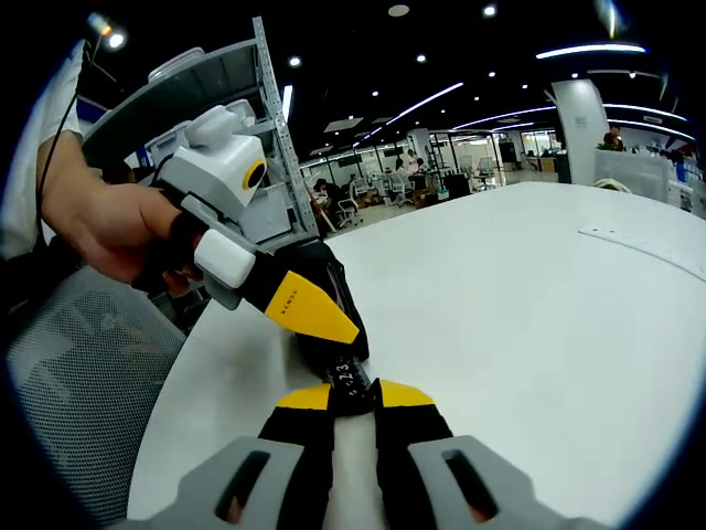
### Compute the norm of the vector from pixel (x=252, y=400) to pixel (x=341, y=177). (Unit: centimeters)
About 584.7 centimeters.

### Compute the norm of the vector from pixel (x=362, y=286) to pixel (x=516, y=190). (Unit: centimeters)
About 68.4 centimeters.

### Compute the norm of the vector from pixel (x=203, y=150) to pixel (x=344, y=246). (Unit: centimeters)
About 34.7 centimeters.

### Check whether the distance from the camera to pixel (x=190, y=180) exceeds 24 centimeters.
no

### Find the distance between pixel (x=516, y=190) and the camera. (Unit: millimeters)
Somewhere near 605 millimeters.

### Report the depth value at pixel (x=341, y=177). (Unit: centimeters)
Approximately 542.6 centimeters.

